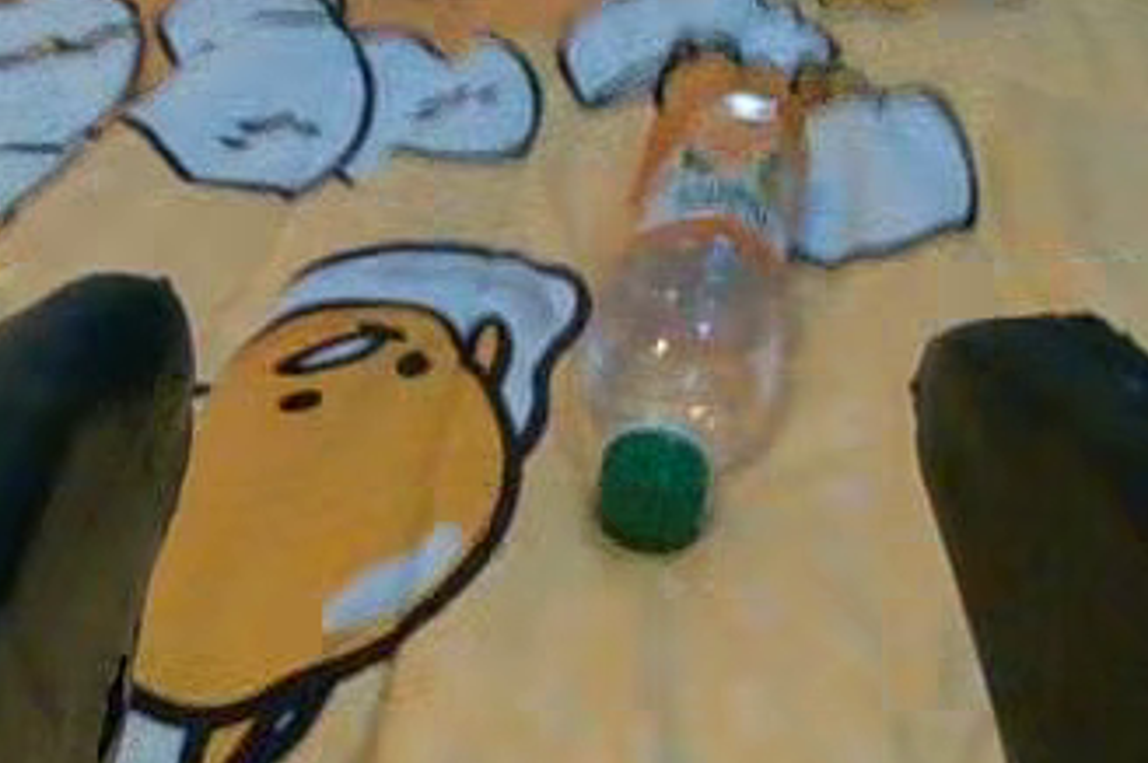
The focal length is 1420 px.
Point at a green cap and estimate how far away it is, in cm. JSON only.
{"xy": [656, 470], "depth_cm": 37.3}
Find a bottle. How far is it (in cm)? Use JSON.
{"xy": [687, 348], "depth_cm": 42.8}
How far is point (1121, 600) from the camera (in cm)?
7.5
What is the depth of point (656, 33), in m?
0.648
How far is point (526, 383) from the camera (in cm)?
42.3
